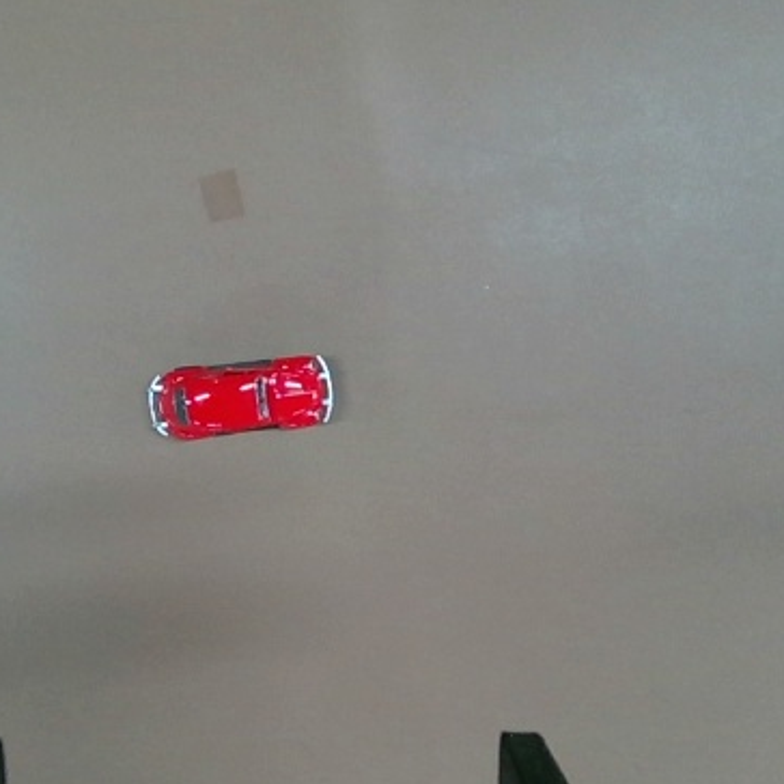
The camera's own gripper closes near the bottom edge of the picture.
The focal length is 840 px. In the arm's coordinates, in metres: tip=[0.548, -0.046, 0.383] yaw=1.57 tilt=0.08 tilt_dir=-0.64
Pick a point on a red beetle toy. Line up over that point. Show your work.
Red beetle toy: at (238, 399)
Going straight down, the gripper lands at: (323, 440)
Gap right in the image ≈ -0.052 m
Gap up in the image ≈ 0.031 m
Image right, in the arm's axes = (cos(yaw), sin(yaw)) = (cos(1.57), sin(1.57)) = (0.001, 1.000)
Image up, in the arm's axes = (-sin(yaw), cos(yaw)) = (-1.000, 0.001)
Move = gap right · image right + gap up · image up = -0.052 · (0.001, 1.000) + 0.031 · (-1.000, 0.001) = (-0.031, -0.052) m
Goal = tip + move = (0.548, -0.046) + (-0.031, -0.052) = (0.517, -0.098) m
Distance to move = √((-0.031)² + (-0.052)²) = 0.061 m
Lined up to begin with (within 0.02 m)? 0.061 ≥ 0.02, so no
